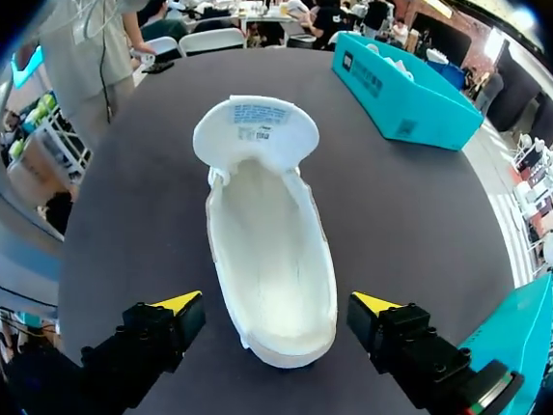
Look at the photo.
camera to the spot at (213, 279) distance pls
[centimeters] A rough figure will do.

Looks like 22 centimeters.

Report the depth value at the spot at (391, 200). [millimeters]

Somewhere near 281 millimeters.

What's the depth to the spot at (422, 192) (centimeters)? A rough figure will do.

30 centimeters from the camera.

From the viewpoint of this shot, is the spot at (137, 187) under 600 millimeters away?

Yes

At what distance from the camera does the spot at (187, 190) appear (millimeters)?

It's roughly 273 millimeters from the lens.

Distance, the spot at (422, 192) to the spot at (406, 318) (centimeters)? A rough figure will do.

Roughly 32 centimeters.

